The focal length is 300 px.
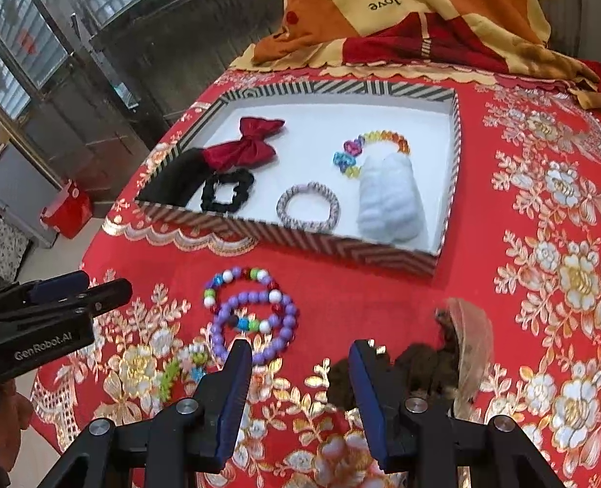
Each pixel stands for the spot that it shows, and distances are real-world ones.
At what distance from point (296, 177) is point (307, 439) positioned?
0.239 metres

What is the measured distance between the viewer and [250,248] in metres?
0.271

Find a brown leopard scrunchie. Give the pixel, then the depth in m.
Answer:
[434, 361], 0.150 m

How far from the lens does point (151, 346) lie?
0.243 m

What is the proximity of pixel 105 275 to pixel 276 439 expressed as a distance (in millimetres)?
286

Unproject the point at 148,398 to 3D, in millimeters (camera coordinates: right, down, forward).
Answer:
(-134, 132, 214)

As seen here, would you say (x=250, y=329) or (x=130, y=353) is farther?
(x=130, y=353)

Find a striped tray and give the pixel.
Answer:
(293, 239)

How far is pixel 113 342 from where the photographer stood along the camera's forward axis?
25.9cm

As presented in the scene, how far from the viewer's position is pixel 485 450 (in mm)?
56

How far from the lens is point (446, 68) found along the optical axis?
37.0 centimetres

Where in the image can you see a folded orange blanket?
(415, 0)

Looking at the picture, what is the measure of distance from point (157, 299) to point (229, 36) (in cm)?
82.5

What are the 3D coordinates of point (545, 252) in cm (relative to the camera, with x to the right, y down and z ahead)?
(20.5, 0.1, 19.1)

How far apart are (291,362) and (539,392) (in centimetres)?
18.5

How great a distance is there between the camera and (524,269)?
0.190 metres

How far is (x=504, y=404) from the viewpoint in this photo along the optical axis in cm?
14.4

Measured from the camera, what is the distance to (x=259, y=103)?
0.412 m

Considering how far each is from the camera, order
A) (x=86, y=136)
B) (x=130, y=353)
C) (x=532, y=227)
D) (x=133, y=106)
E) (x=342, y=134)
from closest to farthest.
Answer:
(x=532, y=227), (x=130, y=353), (x=342, y=134), (x=133, y=106), (x=86, y=136)

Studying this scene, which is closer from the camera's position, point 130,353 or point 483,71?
point 130,353
